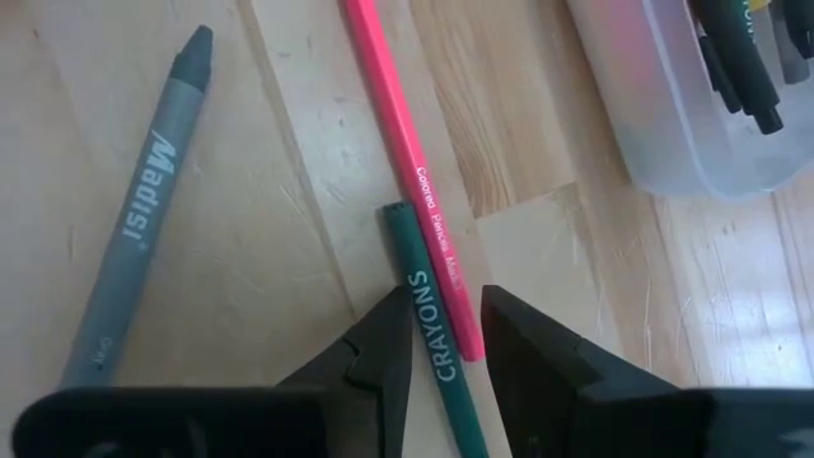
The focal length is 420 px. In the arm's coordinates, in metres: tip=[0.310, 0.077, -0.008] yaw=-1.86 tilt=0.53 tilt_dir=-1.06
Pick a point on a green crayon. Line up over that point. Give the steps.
Green crayon: pixel (439, 333)
Where the gripper would land: (436, 299)
Gap right in the image ≈ 0.001 m
Gap up in the image ≈ -0.009 m
Image right, in the arm's axes = (cos(yaw), sin(yaw)) = (cos(-1.86), sin(-1.86)) = (-0.285, -0.958)
Image up, in the arm's axes = (-sin(yaw), cos(yaw)) = (0.958, -0.285)
Move = gap right × image right + gap up × image up = 0.001 × (-0.285, -0.958) + (-0.009) × (0.958, -0.285) = (-0.009, 0.002) m
Goal = tip + move = (0.310, 0.077) + (-0.009, 0.002) = (0.301, 0.079) m
Length of the move = √((-0.009)² + 0.002²) = 0.009 m
Lined up to begin with (within 0.02 m)? 0.009 < 0.02, so yes
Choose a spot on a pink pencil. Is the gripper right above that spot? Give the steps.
Pink pencil: pixel (413, 178)
Where the gripper would land: (436, 299)
Gap right in the image ≈ -0.007 m
Gap up in the image ≈ 0.033 m
Image right, in the arm's axes = (cos(yaw), sin(yaw)) = (cos(-1.86), sin(-1.86)) = (-0.285, -0.958)
Image up, in the arm's axes = (-sin(yaw), cos(yaw)) = (0.958, -0.285)
Move = gap right × image right + gap up × image up = -0.007 × (-0.285, -0.958) + 0.033 × (0.958, -0.285) = (0.034, -0.003) m
Goal = tip + move = (0.310, 0.077) + (0.034, -0.003) = (0.344, 0.074) m
Length of the move = √(0.034² + (-0.003)²) = 0.034 m
Lined up (within 0.02 m)? 0.034 ≥ 0.02, so no
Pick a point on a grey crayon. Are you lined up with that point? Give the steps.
Grey crayon: pixel (140, 223)
Where the gripper would land: (436, 299)
Gap right in the image ≈ -0.072 m
Gap up in the image ≈ 0.020 m
Image right, in the arm's axes = (cos(yaw), sin(yaw)) = (cos(-1.86), sin(-1.86)) = (-0.285, -0.958)
Image up, in the arm's axes = (-sin(yaw), cos(yaw)) = (0.958, -0.285)
Move = gap right × image right + gap up × image up = -0.072 × (-0.285, -0.958) + 0.020 × (0.958, -0.285) = (0.040, 0.063) m
Goal = tip + move = (0.310, 0.077) + (0.040, 0.063) = (0.350, 0.140) m
Length of the move = √(0.040² + 0.063²) = 0.075 m
Lined up (within 0.02 m)? 0.075 ≥ 0.02, so no
